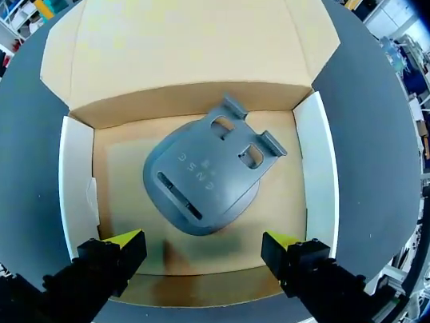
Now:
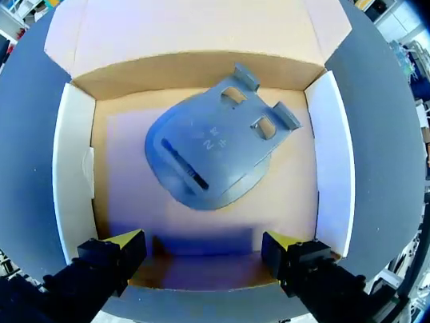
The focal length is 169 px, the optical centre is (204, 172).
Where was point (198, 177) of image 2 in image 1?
[192, 208]
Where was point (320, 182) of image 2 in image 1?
[308, 200]
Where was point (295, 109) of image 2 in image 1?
[283, 131]
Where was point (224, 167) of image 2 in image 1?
[216, 195]
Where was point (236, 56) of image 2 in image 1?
[223, 86]
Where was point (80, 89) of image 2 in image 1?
[78, 120]
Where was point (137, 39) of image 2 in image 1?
[128, 74]
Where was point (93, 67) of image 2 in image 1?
[88, 101]
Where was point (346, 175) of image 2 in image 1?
[333, 193]
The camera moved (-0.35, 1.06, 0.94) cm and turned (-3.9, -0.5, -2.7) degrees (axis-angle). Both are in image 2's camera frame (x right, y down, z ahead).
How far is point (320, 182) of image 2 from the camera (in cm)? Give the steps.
Same point in image 1: (308, 200)
Lens distortion: too large to triangulate
Depth ≈ 10.9 cm
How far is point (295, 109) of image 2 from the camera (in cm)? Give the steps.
Same point in image 1: (283, 131)
Lens distortion: too large to triangulate
Depth ≈ 11.5 cm
